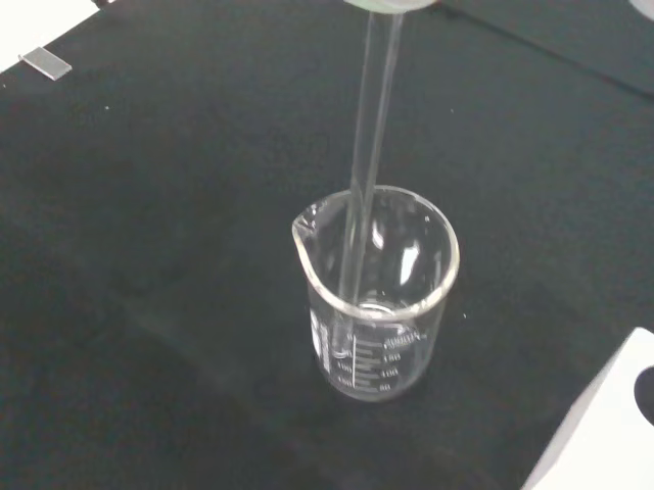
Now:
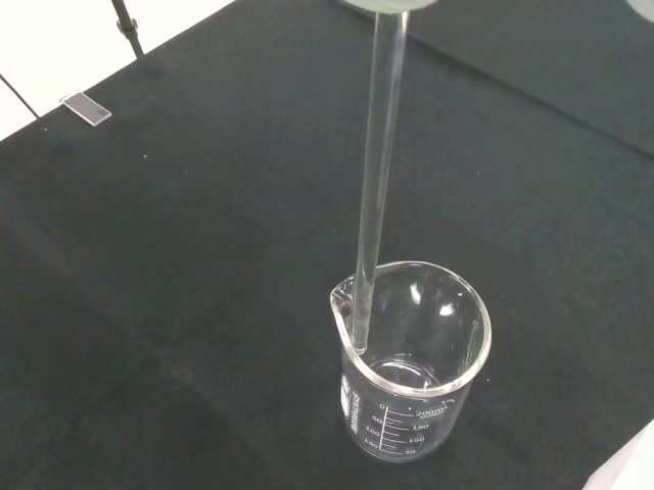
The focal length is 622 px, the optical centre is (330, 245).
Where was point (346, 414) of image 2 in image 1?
[318, 353]
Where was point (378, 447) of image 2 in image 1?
[352, 385]
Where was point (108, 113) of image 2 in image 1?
[69, 67]
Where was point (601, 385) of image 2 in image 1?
[581, 316]
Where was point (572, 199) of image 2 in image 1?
[550, 134]
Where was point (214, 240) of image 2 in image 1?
[181, 190]
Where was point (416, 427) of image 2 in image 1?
[387, 358]
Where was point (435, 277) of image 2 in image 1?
[400, 204]
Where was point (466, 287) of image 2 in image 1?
[433, 211]
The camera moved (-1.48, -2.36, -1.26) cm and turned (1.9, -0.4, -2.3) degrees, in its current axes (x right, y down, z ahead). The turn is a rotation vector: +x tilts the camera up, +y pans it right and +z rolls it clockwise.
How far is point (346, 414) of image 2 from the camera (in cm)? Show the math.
In image 1: (318, 353)
Lens distortion: small
With the camera's turn undone = (318, 353) rotated by (-1.9, 0.4, 2.3) degrees = (318, 374)
Disparity in y = 374 - 414 = -40 px
Pixels from centre = 374 - 245 = 129 px
Depth = (focal length * move down - pixels from centre * move ahead) / disparity = (622 * (-2.36) - 129 * (-1.26)) / (-40) = (-1467.92 - (-162.54)) / (-40) = -1305.38 / (-40) = 32.6 cm
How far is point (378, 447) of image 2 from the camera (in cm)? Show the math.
In image 1: (352, 385)
Lens distortion: small
With the camera's turn undone = (352, 385) rotated by (-1.9, 0.4, 2.3) degrees = (350, 408)
Disparity in y = 408 - 447 = -39 px
Pixels from centre = 408 - 245 = 163 px
Depth = (focal length * move down - pixels from centre * move ahead) / disparity = (622 * (-2.36) - 163 * (-1.26)) / (-39) = (-1467.92 - (-205.38)) / (-39) = -1262.54 / (-39) = 32.4 cm
